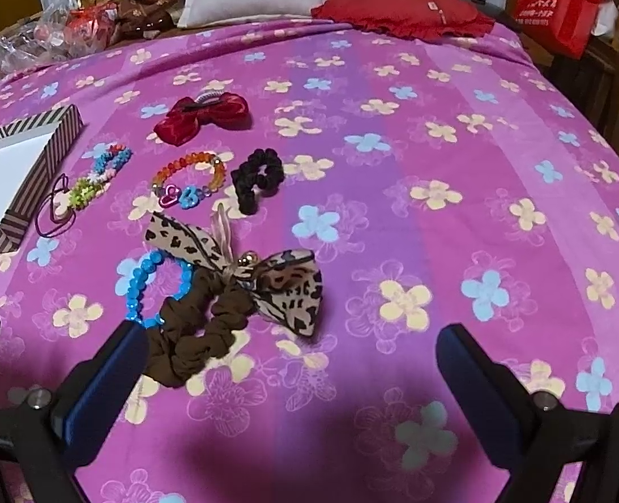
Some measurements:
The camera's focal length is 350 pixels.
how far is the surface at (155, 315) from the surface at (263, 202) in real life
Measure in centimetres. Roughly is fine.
13

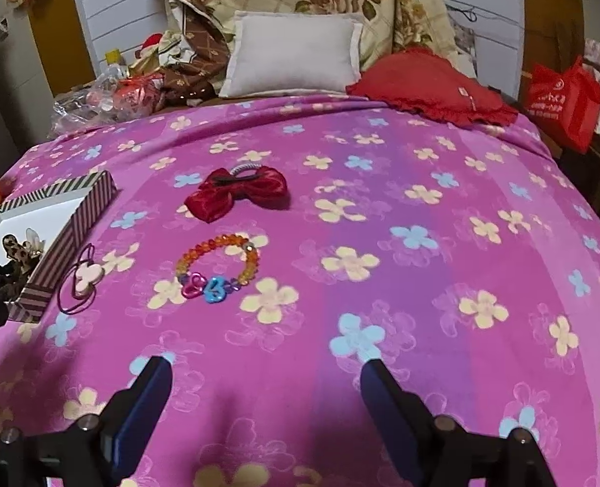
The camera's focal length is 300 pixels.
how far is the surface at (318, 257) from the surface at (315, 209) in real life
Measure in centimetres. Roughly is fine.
7

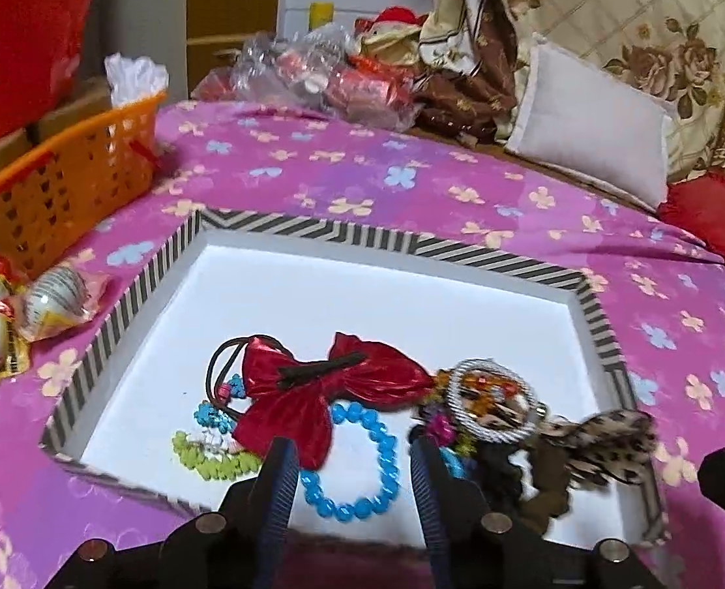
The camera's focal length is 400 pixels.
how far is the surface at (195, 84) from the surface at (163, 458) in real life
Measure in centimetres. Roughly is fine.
133

